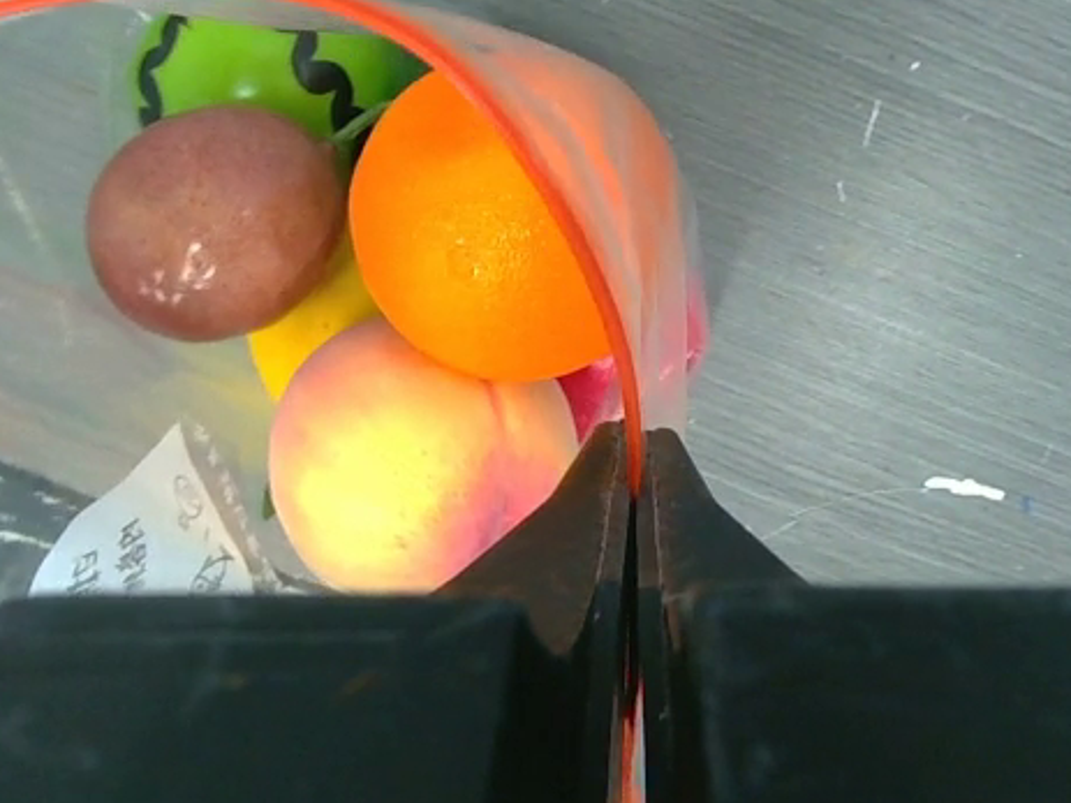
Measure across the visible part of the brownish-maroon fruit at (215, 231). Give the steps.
Real size ≈ 5.8 cm
Endpoints: (215, 107), (215, 339)
Size in pixels = 339 − 107 = 232 px
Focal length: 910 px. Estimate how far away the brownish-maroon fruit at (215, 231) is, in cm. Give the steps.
Distance from the camera = focal length × real size / size in pixels = 910 × 5.8 / 232 = 22.8 cm
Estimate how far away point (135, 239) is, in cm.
21.3
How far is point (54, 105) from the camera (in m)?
0.343
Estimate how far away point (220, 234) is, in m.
0.217
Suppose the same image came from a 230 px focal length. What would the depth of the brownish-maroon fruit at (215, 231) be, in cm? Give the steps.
Distance from the camera = focal length × real size / size in pixels = 230 × 5.8 / 232 = 5.8 cm
